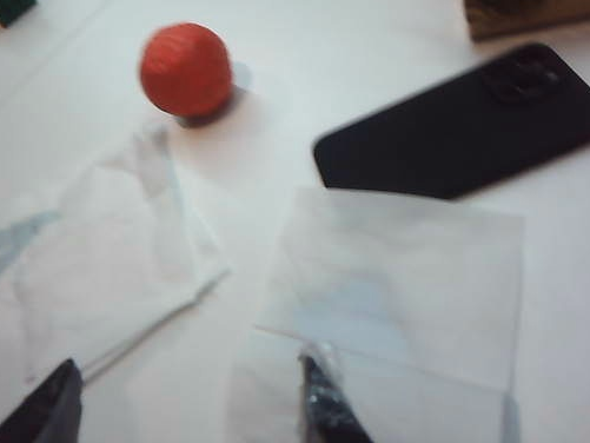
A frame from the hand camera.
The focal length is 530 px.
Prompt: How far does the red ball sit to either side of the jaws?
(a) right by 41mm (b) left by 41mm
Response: (b) left by 41mm

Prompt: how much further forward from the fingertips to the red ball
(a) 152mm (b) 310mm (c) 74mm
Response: (b) 310mm

